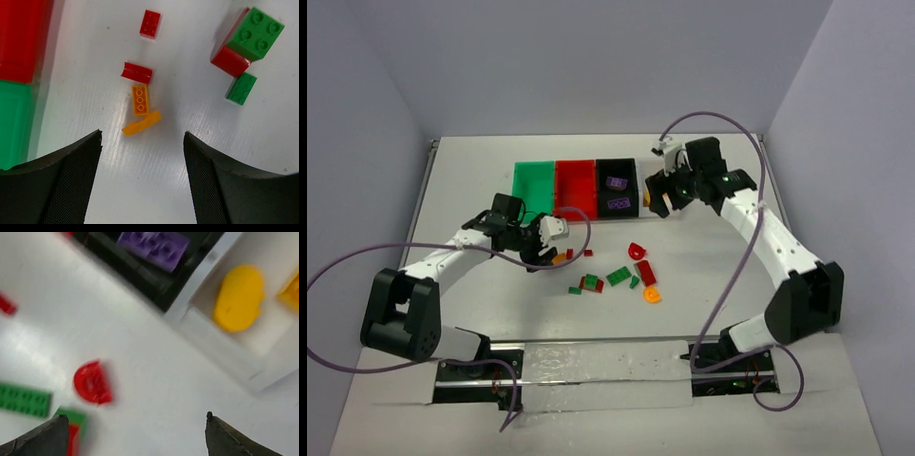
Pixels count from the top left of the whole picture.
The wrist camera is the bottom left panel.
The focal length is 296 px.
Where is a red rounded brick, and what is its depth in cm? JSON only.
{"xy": [92, 382], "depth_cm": 31.9}
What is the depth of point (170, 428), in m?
0.333
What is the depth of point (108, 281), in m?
0.323
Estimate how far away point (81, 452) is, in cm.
34.3
